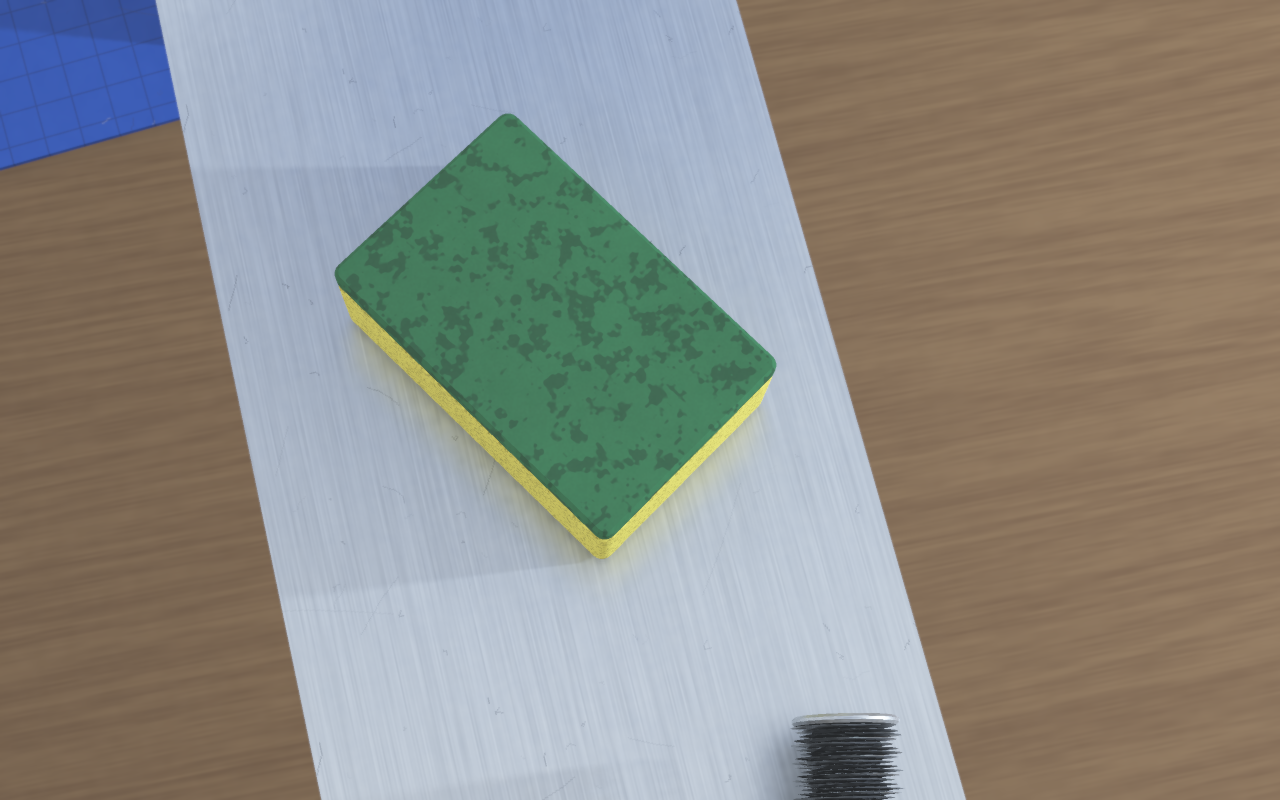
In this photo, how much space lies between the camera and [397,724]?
1.485ft

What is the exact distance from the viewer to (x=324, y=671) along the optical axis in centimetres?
45.5

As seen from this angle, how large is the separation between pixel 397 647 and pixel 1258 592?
0.403 metres

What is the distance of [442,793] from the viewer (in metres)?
0.449

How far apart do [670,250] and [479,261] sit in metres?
0.062

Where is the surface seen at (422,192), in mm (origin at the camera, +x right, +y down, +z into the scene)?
(-53, -51, 449)

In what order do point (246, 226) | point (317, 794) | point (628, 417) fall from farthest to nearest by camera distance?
point (317, 794) → point (246, 226) → point (628, 417)

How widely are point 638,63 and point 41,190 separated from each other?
343mm

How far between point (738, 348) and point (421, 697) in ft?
0.382

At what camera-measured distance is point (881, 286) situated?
29.42 inches

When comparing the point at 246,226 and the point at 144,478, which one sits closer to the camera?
the point at 246,226

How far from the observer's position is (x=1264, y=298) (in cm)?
75.3

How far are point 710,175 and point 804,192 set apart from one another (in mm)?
270

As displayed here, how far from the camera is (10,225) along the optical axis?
73.8cm

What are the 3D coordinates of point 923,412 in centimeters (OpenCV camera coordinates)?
(11.3, 0.5, 73.5)

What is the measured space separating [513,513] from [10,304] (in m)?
0.348

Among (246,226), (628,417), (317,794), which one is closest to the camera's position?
(628,417)

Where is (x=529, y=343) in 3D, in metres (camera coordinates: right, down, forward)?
(-0.026, -0.014, 0.441)

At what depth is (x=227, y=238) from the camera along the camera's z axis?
48.1 cm

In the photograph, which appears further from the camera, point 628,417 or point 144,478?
point 144,478

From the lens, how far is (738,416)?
454 mm

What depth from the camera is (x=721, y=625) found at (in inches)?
18.19
